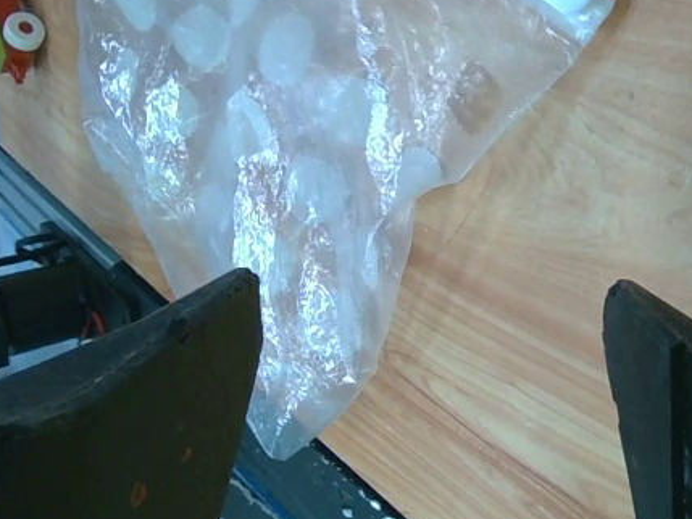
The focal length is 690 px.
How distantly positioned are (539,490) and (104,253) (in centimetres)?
42.4

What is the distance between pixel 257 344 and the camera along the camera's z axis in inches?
5.96

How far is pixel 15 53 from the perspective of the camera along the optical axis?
1.875 ft

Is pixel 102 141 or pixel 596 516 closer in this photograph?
pixel 596 516

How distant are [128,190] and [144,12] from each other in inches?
4.17

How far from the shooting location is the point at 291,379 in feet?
1.008

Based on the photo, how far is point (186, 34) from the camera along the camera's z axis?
338mm

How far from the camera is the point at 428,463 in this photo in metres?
0.293

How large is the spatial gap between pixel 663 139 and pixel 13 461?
15.9 centimetres

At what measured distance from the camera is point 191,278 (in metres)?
0.393

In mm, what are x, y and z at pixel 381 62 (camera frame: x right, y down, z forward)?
(13, -72, 250)

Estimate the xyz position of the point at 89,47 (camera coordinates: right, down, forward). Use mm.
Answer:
(-135, -114, 386)

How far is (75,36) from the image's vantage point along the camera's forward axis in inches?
20.42

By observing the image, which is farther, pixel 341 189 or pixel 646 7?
pixel 341 189

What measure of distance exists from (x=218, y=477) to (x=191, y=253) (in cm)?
26.8

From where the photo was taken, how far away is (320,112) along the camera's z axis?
27.7cm

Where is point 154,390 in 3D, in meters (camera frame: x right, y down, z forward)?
(-0.026, 0.018, 0.104)

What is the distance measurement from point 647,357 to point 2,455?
0.087m

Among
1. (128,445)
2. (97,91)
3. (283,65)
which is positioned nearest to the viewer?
(128,445)

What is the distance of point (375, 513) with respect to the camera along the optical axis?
336 millimetres

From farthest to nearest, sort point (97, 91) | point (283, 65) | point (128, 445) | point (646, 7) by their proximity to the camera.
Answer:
point (97, 91), point (283, 65), point (646, 7), point (128, 445)

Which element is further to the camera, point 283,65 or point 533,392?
point 283,65

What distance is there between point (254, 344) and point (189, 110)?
0.236 m
